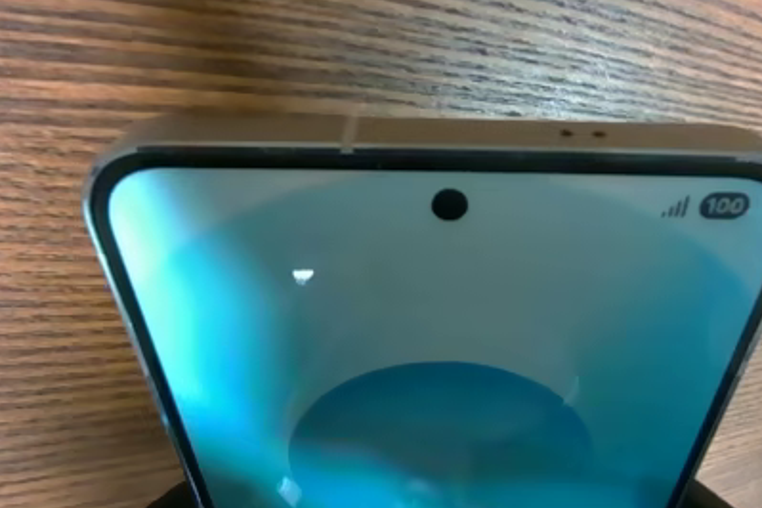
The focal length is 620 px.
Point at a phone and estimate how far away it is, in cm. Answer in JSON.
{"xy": [445, 302], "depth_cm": 6.2}
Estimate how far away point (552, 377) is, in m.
0.068
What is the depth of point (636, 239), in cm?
5.8
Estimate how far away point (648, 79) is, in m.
0.115
